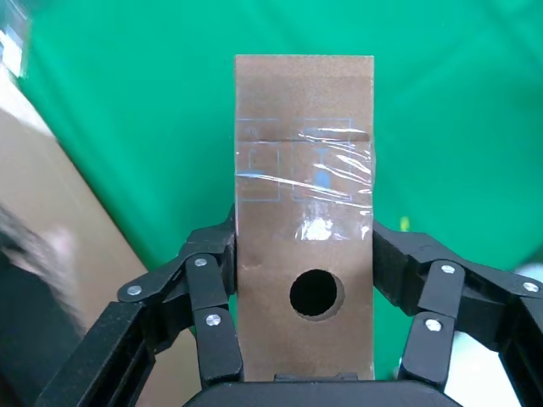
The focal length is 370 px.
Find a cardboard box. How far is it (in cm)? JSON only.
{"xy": [303, 109], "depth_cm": 14.4}
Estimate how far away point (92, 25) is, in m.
0.40
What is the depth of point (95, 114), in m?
0.40
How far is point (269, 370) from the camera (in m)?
0.14
